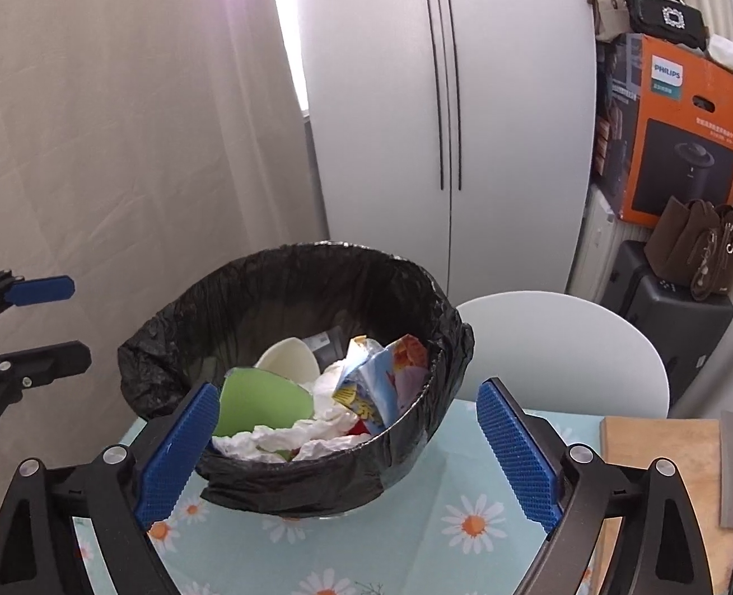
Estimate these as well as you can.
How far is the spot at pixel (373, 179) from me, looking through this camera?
121.2 centimetres
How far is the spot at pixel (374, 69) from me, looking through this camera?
94.3 centimetres
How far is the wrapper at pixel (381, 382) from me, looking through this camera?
22.4 centimetres
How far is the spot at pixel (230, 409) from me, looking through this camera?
23.2 centimetres
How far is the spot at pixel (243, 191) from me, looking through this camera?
86.9 centimetres
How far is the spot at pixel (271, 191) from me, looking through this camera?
97.7 centimetres
